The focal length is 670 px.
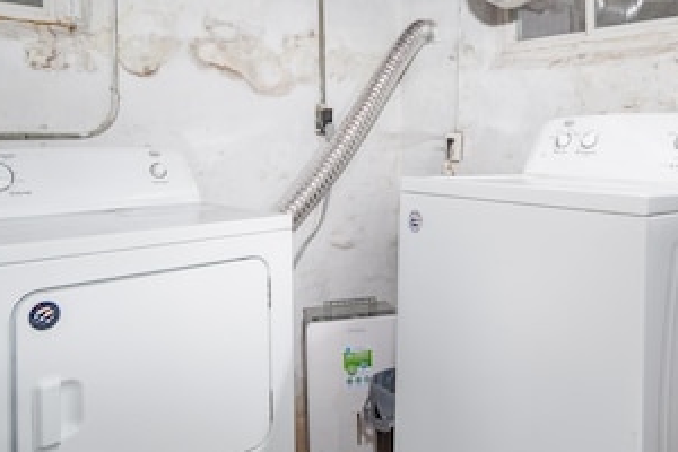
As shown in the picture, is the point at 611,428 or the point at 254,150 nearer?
the point at 611,428

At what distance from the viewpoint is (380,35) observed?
2.81 metres

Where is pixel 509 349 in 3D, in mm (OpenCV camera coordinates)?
(376, 271, 1409)

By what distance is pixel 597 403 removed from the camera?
1.21m

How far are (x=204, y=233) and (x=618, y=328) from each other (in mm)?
933

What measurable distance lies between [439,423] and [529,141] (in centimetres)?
130

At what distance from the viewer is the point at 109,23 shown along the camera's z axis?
221cm

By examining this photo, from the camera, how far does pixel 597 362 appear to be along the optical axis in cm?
122

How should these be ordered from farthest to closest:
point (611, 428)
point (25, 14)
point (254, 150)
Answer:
point (254, 150) → point (25, 14) → point (611, 428)

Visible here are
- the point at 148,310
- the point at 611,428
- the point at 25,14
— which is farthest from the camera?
the point at 25,14

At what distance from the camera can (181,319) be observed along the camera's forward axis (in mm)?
1556

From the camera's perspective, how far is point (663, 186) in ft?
4.89

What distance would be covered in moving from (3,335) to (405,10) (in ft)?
6.90

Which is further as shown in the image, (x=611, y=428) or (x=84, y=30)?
(x=84, y=30)

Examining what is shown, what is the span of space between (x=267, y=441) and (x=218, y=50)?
53.8 inches

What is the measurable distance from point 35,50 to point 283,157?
86 centimetres

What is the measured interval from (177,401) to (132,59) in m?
1.19

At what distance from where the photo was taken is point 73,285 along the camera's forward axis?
1.41m

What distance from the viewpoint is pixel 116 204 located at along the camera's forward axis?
193 cm

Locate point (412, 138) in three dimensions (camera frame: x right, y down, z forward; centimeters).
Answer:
(32, -36, 285)

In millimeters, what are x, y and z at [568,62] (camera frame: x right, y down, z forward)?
(822, -574, 2374)

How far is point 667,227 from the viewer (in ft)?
3.91
